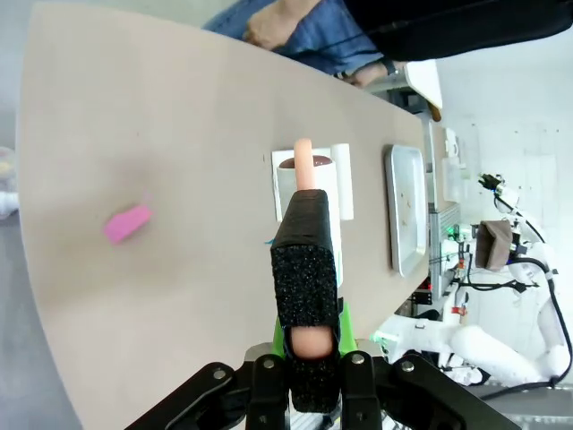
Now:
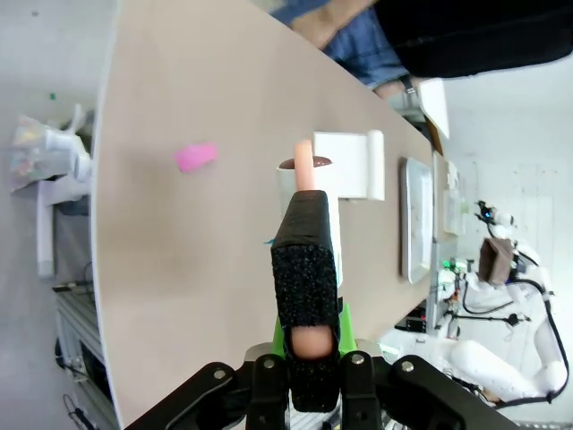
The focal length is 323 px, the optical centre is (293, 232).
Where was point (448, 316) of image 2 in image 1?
[455, 285]
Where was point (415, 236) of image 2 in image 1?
[407, 223]
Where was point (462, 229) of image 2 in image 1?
[464, 195]
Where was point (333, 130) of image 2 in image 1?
[297, 138]
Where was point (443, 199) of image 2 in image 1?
[442, 168]
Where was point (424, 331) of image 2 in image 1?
[430, 305]
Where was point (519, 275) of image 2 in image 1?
[520, 255]
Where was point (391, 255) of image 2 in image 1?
[379, 252]
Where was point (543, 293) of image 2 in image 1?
[547, 272]
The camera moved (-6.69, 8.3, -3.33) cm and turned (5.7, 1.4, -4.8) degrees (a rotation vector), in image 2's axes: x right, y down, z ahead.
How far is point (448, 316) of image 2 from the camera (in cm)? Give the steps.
Same point in image 1: (455, 285)
Lens distortion: too large to triangulate
Depth ~ 234.4 cm
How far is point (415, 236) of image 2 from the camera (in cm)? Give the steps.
Same point in image 1: (407, 223)
Lens distortion: too large to triangulate
Depth ~ 99.4 cm
